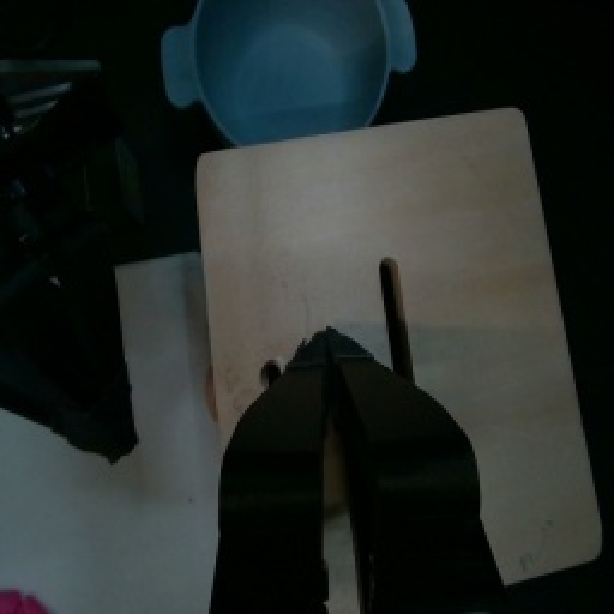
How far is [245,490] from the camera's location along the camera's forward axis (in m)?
0.072

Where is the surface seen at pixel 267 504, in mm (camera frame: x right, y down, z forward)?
(-8, 28, 71)

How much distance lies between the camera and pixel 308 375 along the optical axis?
102mm

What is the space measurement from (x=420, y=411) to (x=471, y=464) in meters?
0.015

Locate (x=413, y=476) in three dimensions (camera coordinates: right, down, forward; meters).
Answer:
(0.020, 0.024, 0.072)

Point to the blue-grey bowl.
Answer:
(289, 70)

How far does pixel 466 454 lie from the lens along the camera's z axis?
73mm

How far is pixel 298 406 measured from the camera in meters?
0.089

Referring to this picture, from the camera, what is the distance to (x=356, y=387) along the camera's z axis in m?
0.096

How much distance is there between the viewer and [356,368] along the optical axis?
10.5 cm

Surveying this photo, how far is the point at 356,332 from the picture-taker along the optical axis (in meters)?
0.137

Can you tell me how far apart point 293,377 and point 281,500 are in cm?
3.3

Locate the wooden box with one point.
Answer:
[456,267]

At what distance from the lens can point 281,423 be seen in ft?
0.274
